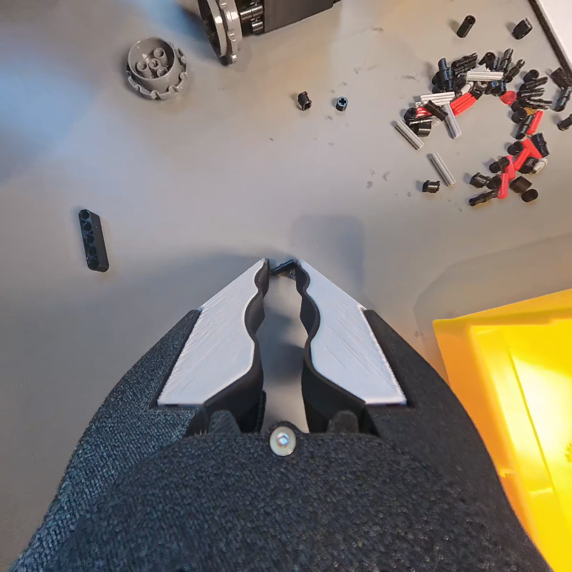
<question>What's the as-the-crow-flies distance from the ridged peg scatter at 524,127 to the point at 245,429? A rough figure will do. Say it as you would aloud.</question>
<answer>twenty-seven centimetres</answer>
<question>is the point at 307,298 more distant from the lens than the matte grey worktop at 216,185
Return a boolean.</question>
<answer>false</answer>
<question>Hey, which is nearer the camera, the point at 196,478 or the small black pin at 282,267?</question>
<answer>the point at 196,478</answer>
<question>Report the depth value at the ridged peg scatter at 524,127. A rough figure will do. Say it as you would aloud.</question>
<answer>sixteen centimetres</answer>
